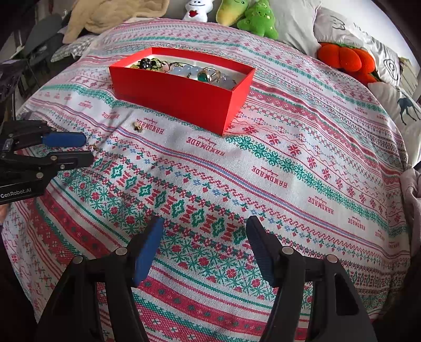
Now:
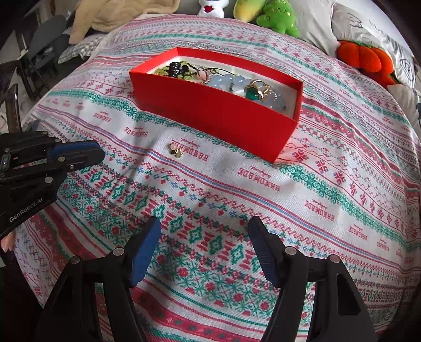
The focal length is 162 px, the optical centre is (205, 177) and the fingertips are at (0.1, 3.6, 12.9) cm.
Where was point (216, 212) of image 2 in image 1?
[164, 172]
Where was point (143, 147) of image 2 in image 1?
[115, 126]
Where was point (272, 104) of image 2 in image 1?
[220, 85]
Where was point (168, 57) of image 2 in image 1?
[143, 55]
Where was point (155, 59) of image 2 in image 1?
[132, 56]
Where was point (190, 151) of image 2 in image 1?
[150, 127]
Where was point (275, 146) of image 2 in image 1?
[219, 118]
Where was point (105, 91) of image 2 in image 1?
[90, 85]
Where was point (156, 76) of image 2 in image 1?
[129, 69]
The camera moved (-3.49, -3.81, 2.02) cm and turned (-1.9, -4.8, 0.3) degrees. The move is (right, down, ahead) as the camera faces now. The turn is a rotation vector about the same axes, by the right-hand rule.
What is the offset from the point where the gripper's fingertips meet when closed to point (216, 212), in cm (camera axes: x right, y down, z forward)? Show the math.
In image 1: (164, 172)
Lens distortion: small
Corrected for the turn = (164, 172) rotated by (1.9, 4.8, -0.3) degrees = (178, 167)
Parallax in y = 167 - 212 = -45 px
Pixels from centre = 167 - 177 = -10 px
Depth = (focal length * move down - pixels from centre * move ahead) / parallax = (162 * (-3.81) - (-10) * 2.02) / (-45) = (-617.22 - (-20.2)) / (-45) = -597.02 / (-45) = 13.3 cm
Right of the camera = (x - centre x) * depth / focal length = (216 - 205) * 13.3 / 162 = 0.9 cm
Down from the camera = (y - centre y) * depth / focal length = (212 - 177) * 13.3 / 162 = 2.9 cm
From the fingertips = (right, down, depth) - fingertips = (0.9, 2.9, 13.3) - (0.1, 3.6, 12.9) = (0.8, -0.7, 0.4) cm
Between the fingers? maybe
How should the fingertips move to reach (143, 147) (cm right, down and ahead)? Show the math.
In image 1: (115, 126)
Lens distortion: too large to triangulate
Depth ≈ 15.8 cm
Right of the camera ≈ -6.5 cm
Down from the camera ≈ -3.2 cm
From the fingertips = (right, down, depth) - fingertips = (-6.5, -3.2, 15.8) - (0.1, 3.6, 12.9) = (-6.6, -6.8, 2.9) cm
Between the fingers? no
